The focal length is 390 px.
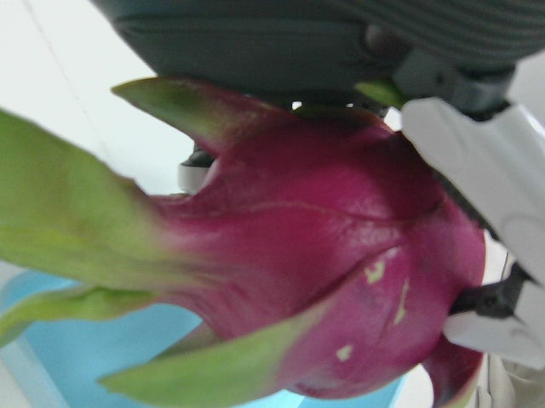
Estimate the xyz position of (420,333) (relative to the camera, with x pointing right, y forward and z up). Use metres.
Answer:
(0.040, 0.107, -0.036)

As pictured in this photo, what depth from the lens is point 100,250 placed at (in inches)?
3.37

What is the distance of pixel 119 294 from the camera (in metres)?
0.103

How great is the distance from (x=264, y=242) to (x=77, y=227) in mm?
40

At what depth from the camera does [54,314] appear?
4.38 inches

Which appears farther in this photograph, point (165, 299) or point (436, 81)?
point (165, 299)

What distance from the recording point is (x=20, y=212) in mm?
78

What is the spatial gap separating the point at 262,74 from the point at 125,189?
0.140ft

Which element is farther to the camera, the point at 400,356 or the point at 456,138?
the point at 400,356

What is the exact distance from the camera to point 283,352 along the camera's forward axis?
0.299 feet

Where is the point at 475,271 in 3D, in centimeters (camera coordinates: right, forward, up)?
(5.7, 11.1, -2.0)

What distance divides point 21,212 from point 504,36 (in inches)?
3.67

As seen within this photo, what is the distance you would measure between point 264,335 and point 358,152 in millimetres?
50

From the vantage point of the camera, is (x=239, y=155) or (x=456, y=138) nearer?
(x=456, y=138)

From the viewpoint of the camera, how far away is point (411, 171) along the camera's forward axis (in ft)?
0.337

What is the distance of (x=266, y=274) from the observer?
93 mm

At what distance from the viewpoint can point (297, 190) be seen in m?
0.093

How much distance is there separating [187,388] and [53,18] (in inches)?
14.67

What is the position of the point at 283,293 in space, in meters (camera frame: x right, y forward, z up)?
(0.002, 0.094, -0.022)

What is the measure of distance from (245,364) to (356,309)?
2.9cm

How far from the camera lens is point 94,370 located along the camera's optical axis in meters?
0.279
